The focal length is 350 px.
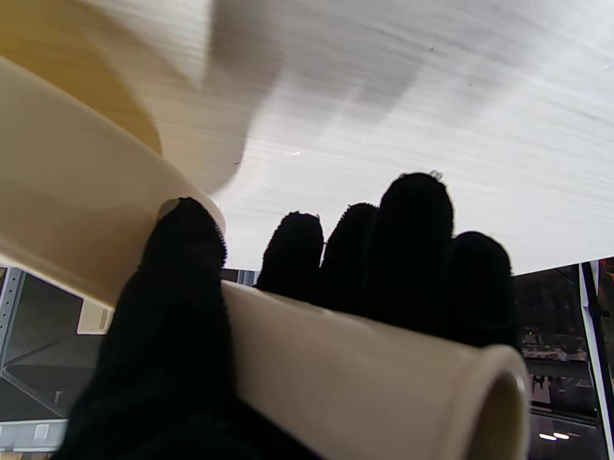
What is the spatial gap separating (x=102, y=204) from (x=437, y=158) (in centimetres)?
15.1

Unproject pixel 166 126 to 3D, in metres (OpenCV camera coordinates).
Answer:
(-0.064, -0.048, 0.167)

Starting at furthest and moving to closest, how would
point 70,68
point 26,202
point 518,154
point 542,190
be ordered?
1. point 542,190
2. point 518,154
3. point 70,68
4. point 26,202

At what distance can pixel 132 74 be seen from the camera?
136 mm

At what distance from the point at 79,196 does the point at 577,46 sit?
0.155 metres

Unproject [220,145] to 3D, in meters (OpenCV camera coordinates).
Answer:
(-0.043, -0.042, 0.180)

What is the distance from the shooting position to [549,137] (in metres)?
0.156

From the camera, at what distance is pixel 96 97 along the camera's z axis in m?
0.151

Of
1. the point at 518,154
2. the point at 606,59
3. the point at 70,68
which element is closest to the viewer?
the point at 606,59

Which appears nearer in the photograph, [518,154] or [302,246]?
[302,246]

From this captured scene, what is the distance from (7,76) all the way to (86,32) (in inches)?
1.68

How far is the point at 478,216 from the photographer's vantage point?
25.3 cm

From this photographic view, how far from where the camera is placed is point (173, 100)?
0.490 feet

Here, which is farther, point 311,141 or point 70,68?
point 311,141

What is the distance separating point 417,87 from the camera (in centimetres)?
13.2

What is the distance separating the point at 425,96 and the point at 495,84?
26 mm

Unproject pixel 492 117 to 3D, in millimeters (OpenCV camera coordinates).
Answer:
(81, -49, 146)

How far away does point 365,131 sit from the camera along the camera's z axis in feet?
0.529

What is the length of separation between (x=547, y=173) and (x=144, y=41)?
203mm

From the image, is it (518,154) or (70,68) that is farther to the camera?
(518,154)

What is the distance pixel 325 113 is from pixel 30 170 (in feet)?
0.341

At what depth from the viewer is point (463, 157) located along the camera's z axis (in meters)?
0.178

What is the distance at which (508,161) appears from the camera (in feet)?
0.584
